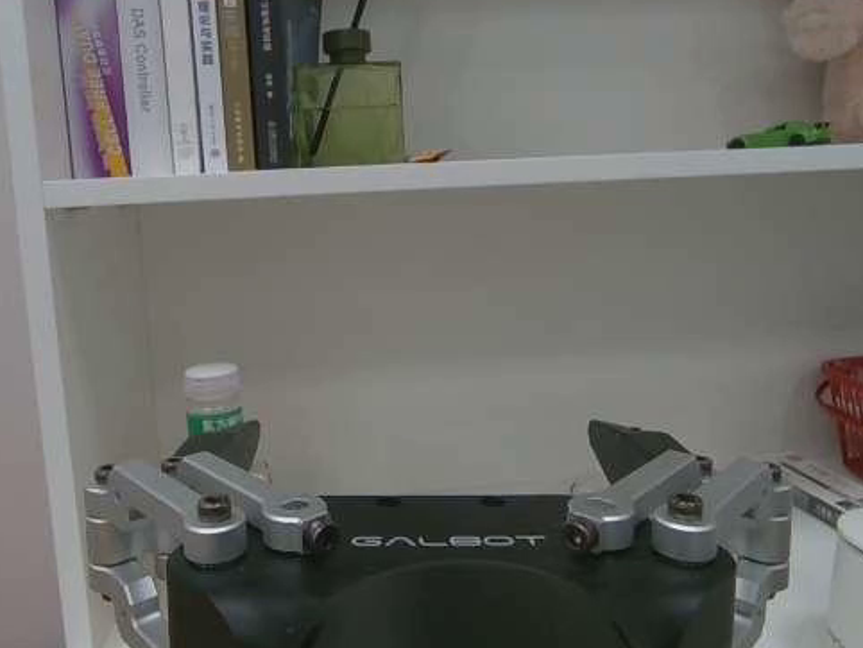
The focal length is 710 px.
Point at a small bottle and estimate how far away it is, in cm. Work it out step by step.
Position in the image: (213, 387)
Edge pixels: (189, 401), (239, 396)
Size in the image = sqrt((239 - 189)**2 + (401 - 396)**2) = 50 px
Physical size ~ 3.7 cm
Distance = focal length * physical size / size in the image = 710 * 3.7 / 50 = 52.5 cm
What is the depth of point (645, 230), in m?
0.759
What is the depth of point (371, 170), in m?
0.481
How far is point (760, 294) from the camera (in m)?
0.780
